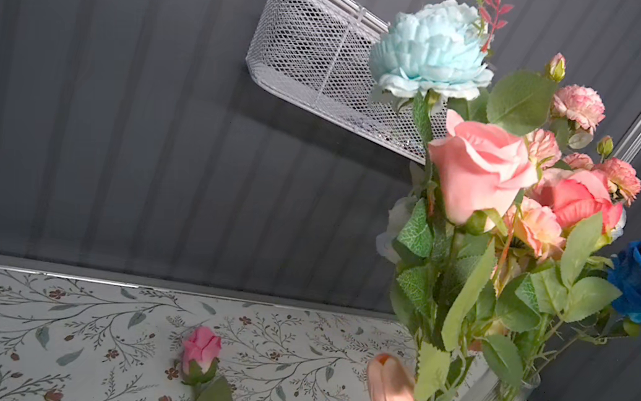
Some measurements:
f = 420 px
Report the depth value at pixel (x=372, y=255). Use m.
Around 0.815 metres.
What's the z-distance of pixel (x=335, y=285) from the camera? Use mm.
831 millimetres or so.
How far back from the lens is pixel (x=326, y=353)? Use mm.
About 705 millimetres from the camera.
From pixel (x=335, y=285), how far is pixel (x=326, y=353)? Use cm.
15.3 centimetres or so.
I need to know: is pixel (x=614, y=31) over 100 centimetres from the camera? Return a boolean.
False
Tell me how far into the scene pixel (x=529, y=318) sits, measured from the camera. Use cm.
26.1 centimetres from the camera.
